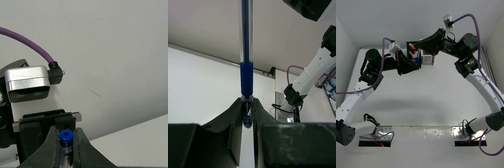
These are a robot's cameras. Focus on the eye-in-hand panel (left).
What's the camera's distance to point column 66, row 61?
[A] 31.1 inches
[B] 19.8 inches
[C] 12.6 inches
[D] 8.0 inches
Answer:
[A] 31.1 inches
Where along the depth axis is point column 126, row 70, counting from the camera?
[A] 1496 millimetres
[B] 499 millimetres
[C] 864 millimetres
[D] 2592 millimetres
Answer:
[C] 864 millimetres
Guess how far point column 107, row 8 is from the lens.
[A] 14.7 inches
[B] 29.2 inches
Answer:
[B] 29.2 inches
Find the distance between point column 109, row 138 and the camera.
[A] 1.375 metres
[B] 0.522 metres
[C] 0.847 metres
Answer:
[C] 0.847 metres
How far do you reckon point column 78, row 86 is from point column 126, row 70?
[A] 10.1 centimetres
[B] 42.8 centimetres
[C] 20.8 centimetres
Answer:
[C] 20.8 centimetres
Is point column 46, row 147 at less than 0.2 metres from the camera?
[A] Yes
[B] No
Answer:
[A] Yes
